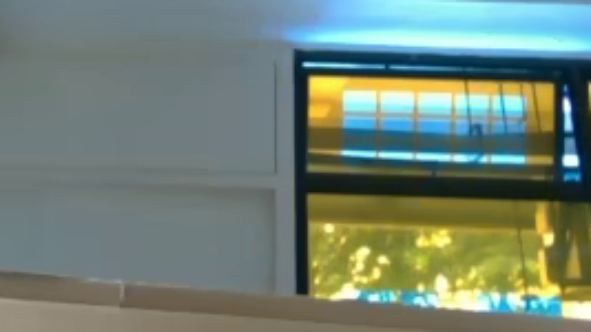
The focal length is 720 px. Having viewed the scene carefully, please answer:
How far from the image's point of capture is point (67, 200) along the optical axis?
2555 mm

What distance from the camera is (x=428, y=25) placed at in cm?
279.0

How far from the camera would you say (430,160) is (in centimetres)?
284.9

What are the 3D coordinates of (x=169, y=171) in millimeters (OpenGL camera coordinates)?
(-470, -21, -2631)

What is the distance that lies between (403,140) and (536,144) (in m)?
0.516

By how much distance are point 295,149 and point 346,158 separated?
0.714 ft

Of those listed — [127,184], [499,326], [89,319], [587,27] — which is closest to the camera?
[89,319]

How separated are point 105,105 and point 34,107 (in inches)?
10.73

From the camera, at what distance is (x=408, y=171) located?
9.263ft

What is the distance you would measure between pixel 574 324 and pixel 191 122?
1911 mm

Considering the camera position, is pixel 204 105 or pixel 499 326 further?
pixel 204 105

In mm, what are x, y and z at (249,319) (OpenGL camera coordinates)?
(-62, -200, -923)

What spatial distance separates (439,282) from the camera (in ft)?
8.894

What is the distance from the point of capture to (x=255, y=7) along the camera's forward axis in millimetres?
2662

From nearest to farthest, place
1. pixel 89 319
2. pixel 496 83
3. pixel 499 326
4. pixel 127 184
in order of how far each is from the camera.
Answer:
pixel 89 319, pixel 499 326, pixel 127 184, pixel 496 83

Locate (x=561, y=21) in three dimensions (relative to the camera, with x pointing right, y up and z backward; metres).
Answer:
(0.960, 0.527, -2.779)

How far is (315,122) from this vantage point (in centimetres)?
284.7

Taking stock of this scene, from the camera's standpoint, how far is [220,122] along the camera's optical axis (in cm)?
272.4

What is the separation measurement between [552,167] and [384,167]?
2.131 ft

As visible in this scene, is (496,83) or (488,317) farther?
(496,83)

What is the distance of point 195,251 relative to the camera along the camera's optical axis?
253.8 centimetres

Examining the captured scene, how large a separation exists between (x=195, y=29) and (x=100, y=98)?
1.481 ft

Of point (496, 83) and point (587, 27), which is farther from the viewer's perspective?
point (496, 83)
